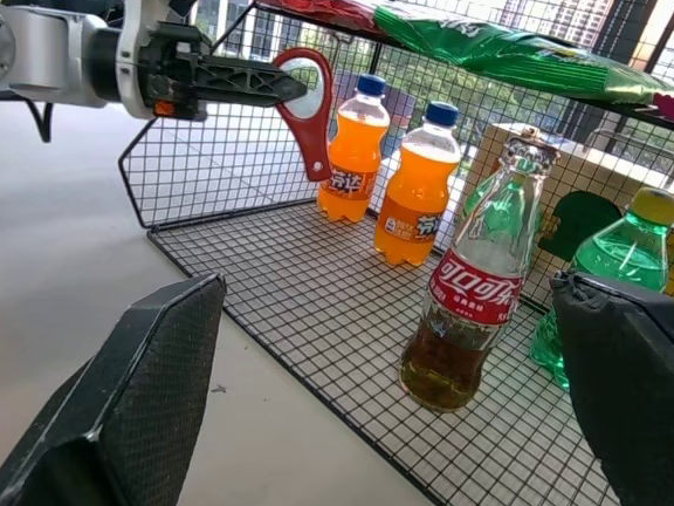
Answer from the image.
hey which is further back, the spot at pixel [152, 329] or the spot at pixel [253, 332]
The spot at pixel [253, 332], by depth.

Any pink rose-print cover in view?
no

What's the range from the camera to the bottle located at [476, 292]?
Looks like 27.4cm.

